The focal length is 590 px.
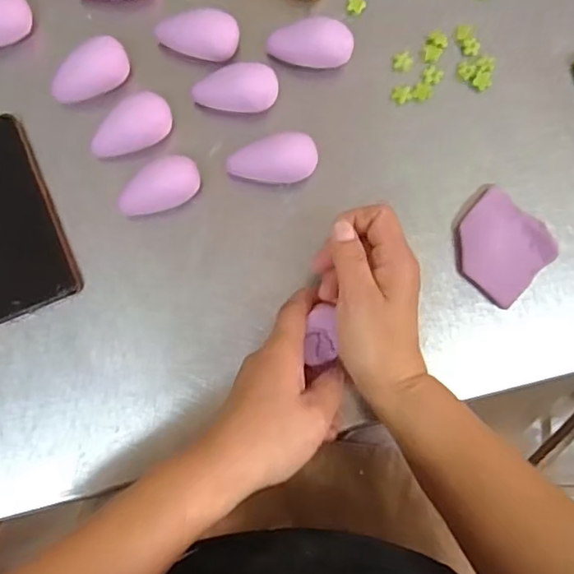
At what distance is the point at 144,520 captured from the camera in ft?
1.06

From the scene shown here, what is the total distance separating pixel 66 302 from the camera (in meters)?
0.46

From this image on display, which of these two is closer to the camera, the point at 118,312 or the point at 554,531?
the point at 554,531

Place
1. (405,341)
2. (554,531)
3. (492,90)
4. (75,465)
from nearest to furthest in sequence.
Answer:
1. (554,531)
2. (405,341)
3. (75,465)
4. (492,90)

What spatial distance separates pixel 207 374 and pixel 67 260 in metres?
0.14

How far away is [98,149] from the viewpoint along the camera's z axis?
1.509 ft

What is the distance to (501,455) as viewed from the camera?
342mm

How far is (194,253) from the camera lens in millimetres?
466

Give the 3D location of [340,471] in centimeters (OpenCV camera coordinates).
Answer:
(4.5, 15.7, 50.0)

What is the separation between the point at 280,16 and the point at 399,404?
0.35 m

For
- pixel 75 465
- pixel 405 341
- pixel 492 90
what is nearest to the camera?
pixel 405 341

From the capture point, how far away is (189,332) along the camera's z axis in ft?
1.51

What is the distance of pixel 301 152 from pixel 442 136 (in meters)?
0.12

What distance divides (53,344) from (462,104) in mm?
385

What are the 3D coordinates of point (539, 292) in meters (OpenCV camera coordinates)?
(0.201, 0.004, 0.468)

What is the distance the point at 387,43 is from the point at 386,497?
0.38 m

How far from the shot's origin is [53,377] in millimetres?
453

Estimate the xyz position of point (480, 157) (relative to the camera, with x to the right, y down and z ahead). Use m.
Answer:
(0.161, -0.107, 0.487)

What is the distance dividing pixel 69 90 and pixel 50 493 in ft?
1.03

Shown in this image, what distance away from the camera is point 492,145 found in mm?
488

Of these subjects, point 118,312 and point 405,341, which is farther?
point 118,312

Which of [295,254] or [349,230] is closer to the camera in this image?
[349,230]

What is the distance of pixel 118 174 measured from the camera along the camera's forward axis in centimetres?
47.9
